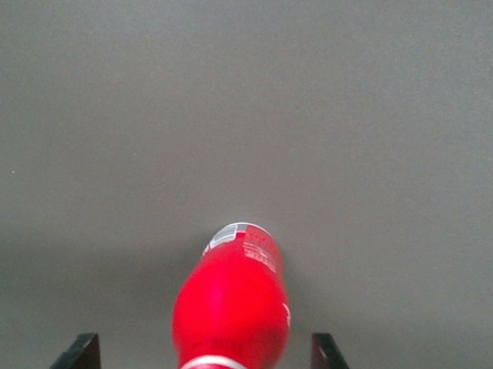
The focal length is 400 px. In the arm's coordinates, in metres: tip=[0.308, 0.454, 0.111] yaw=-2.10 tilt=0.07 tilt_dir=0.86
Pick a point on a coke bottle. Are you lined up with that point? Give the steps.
Coke bottle: at (231, 312)
Spot straight below the gripper: (200, 343)
Gap right in the picture: about 0.013 m
Gap up in the picture: about 0.016 m
Picture right, in the arm's axes = (cos(yaw), sin(yaw)) = (cos(-2.10), sin(-2.10)) = (-0.505, -0.863)
Picture up, in the arm's axes = (-sin(yaw), cos(yaw)) = (0.863, -0.505)
Move = gap right * picture right + gap up * picture up = 0.013 * (-0.505, -0.863) + 0.016 * (0.863, -0.505) = (0.007, -0.019) m
Target = tip + move = (0.308, 0.454) + (0.007, -0.019) = (0.315, 0.435) m
Distance to move = sqrt(0.007^2 + (-0.019)^2) = 0.02025 m
Lined up (within 0.02 m)? 0.02025 >= 0.02, so no
